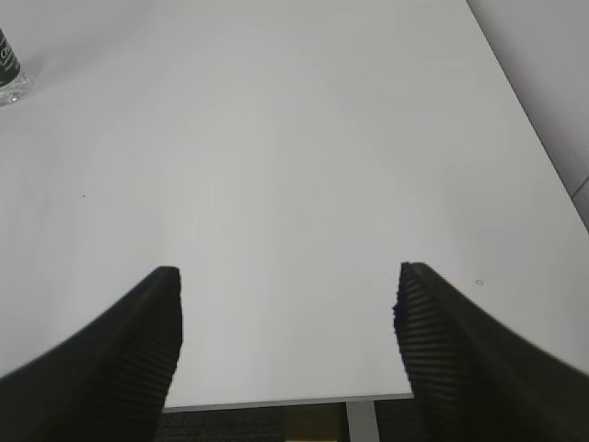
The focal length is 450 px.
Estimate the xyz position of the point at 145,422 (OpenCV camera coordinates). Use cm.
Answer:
(-3.1, 4.5, 9.4)

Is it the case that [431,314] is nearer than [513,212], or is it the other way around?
[431,314]

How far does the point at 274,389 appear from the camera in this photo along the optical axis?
328mm

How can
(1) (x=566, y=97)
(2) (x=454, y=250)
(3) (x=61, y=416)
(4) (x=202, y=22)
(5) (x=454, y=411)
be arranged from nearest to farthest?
1. (3) (x=61, y=416)
2. (5) (x=454, y=411)
3. (2) (x=454, y=250)
4. (1) (x=566, y=97)
5. (4) (x=202, y=22)

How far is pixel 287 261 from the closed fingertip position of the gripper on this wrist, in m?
0.268

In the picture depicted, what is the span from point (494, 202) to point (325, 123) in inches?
7.37

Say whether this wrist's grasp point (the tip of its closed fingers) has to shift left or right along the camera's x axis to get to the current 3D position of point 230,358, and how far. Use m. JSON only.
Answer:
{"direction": "left", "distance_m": 0.048}

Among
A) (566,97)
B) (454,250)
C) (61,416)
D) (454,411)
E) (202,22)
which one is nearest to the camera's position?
(61,416)

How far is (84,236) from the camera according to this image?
0.396m

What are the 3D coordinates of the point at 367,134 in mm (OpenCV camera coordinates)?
(75, -73, 480)

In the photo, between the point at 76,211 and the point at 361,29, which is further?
the point at 361,29

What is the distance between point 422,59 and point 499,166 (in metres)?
0.178

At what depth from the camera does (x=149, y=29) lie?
1.871 feet

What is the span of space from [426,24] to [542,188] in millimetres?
280

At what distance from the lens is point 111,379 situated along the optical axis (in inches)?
3.04

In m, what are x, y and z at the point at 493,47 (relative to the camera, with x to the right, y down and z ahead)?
(0.264, -0.209, 0.610)

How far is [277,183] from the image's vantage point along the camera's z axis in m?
0.437

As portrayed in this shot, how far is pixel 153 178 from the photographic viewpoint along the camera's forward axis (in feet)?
1.430

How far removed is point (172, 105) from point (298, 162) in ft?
0.517

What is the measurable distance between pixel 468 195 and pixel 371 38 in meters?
0.259

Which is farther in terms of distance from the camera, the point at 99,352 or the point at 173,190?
the point at 173,190

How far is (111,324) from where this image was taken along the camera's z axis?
88 mm

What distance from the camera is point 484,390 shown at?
0.240ft

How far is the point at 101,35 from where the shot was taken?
1.839 feet

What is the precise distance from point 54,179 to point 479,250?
1.304 feet

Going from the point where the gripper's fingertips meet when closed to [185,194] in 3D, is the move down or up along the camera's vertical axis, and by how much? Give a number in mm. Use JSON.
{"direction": "up", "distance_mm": 34}

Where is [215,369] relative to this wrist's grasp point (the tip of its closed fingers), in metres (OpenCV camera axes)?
(-0.058, 0.097, 0.213)
